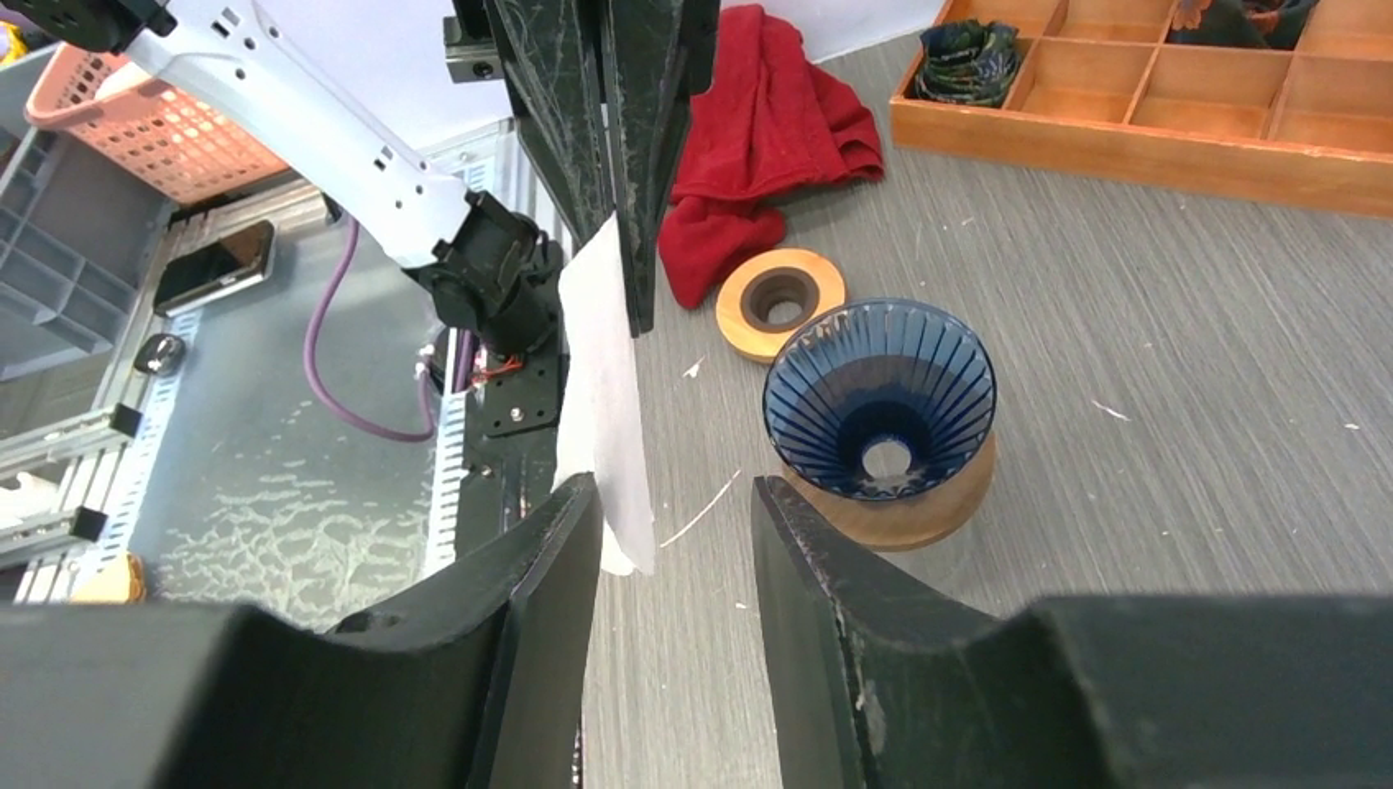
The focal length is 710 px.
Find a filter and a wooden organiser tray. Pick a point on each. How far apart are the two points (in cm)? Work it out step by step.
Filter: at (882, 378), depth ≈ 33.9 cm
Wooden organiser tray: at (1255, 124), depth ≈ 51.7 cm
Difference across the image ≈ 37.9 cm
Depth difference = 51.7 − 33.9 = 17.8 cm
Total distance = √(difference across the image² + depth difference²) = √(37.9² + 17.8²) = 41.9 cm
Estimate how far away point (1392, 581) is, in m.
0.37
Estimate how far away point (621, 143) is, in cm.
16.6
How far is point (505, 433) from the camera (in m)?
0.59
